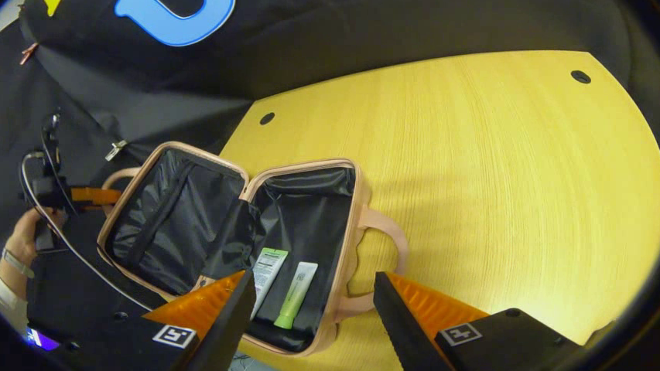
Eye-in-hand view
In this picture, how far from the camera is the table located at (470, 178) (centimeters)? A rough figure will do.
35cm
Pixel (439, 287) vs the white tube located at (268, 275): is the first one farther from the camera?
No
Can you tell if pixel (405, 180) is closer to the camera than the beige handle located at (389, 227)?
No
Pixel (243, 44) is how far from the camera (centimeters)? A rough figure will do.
53cm
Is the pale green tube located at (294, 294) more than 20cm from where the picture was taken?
Yes
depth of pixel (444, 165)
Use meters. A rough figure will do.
0.39m
